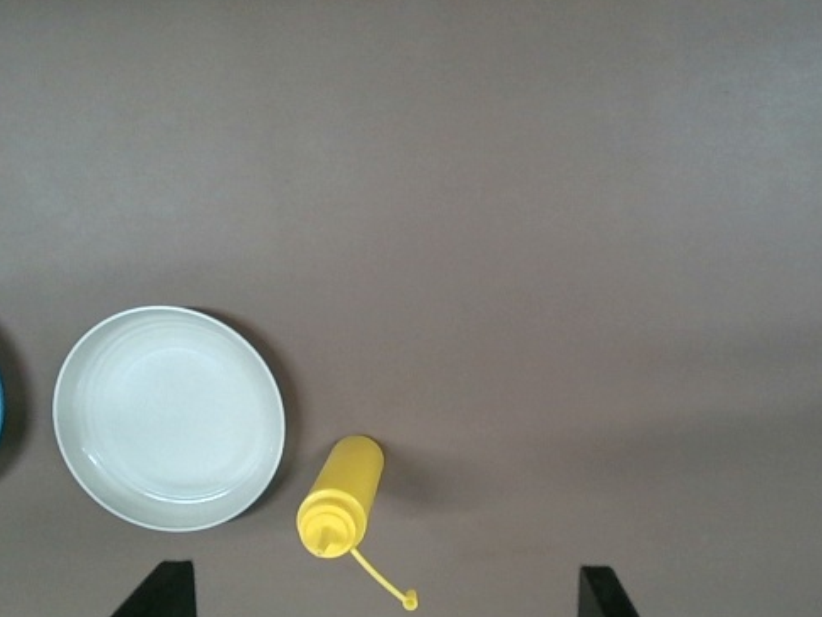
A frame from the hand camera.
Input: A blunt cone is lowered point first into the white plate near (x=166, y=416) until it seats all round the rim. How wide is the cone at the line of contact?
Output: 18.7 centimeters
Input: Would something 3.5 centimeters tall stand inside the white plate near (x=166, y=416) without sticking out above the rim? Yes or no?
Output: No
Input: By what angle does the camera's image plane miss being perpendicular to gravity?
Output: 8°
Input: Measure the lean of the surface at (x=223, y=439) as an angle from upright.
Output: 88°
